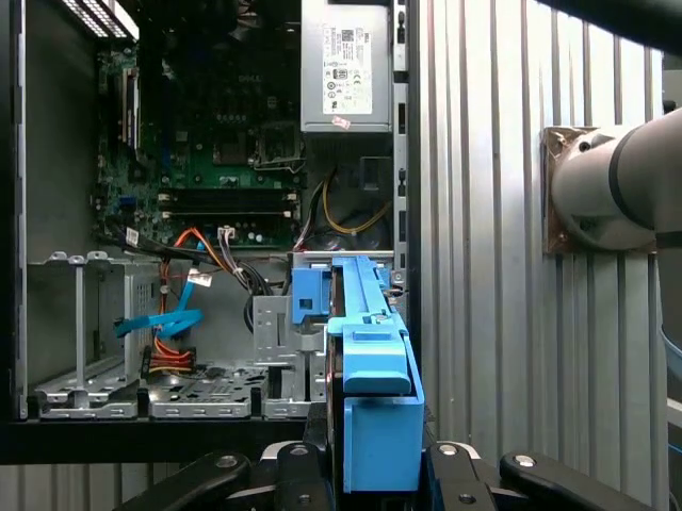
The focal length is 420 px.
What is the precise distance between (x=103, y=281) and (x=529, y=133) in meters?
0.563

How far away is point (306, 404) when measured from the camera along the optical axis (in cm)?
35.7

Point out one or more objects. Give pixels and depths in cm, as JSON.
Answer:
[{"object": "disk", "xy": [372, 405], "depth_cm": 10.4}]

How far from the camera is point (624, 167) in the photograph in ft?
1.370

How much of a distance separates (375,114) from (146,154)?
0.842ft

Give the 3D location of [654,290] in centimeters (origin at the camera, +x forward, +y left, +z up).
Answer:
(53.6, -40.6, -3.8)

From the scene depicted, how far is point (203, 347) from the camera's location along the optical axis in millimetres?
523

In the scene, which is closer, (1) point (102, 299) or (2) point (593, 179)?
(2) point (593, 179)

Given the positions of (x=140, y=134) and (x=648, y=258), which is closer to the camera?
(x=140, y=134)

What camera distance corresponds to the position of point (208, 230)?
482mm

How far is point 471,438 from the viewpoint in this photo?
0.531 metres

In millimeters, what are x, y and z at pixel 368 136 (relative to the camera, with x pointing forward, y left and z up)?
(382, -27, 112)

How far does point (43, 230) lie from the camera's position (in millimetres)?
406

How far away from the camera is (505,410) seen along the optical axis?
533mm

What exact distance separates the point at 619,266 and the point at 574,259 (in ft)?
0.194

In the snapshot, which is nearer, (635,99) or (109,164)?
(109,164)

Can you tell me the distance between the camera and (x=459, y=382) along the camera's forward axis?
0.532 metres

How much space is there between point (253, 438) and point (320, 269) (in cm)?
15.1
